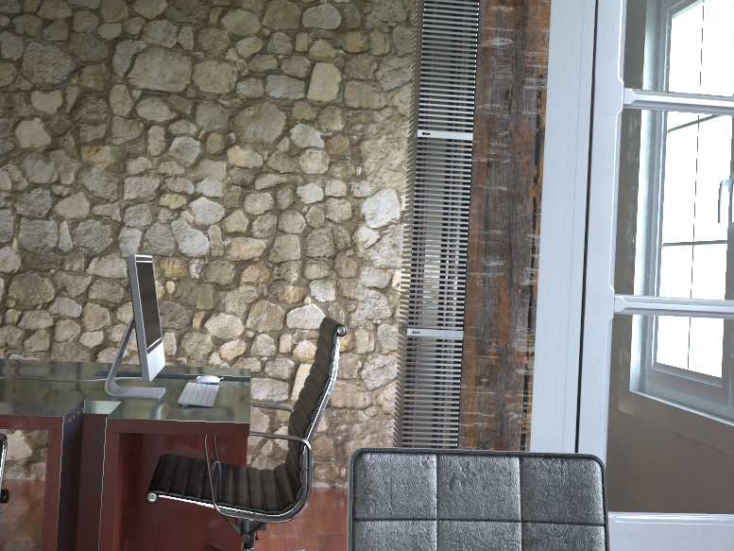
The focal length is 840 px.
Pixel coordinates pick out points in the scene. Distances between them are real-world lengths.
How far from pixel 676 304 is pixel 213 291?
316 cm

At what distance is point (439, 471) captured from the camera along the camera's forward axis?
1.38 metres

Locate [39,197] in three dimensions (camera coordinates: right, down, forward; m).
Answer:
(-1.76, -0.42, 4.42)

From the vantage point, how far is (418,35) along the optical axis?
173 centimetres

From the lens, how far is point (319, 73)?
181 inches

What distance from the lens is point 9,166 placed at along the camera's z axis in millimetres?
4389

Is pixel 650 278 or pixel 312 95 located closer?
pixel 650 278

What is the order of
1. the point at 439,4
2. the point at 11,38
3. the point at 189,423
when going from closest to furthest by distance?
the point at 439,4 → the point at 189,423 → the point at 11,38

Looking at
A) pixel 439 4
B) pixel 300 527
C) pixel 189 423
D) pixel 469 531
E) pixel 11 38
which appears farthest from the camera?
pixel 11 38

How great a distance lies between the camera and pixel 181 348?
453 centimetres

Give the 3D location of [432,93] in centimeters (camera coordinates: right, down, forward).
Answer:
(13, -37, 167)

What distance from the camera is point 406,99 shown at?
4.69 meters

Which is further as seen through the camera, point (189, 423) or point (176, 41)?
point (176, 41)

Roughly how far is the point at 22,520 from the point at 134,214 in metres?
1.64

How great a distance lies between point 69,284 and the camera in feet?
14.6

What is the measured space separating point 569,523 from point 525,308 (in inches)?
18.4

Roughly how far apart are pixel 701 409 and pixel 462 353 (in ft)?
1.75

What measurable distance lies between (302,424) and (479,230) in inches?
52.0

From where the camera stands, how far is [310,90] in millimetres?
4610

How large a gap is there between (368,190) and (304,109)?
0.57 metres

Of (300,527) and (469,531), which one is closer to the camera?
(469,531)

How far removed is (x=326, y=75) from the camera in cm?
462

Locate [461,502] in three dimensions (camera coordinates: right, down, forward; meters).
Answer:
(0.15, 0.37, 1.38)
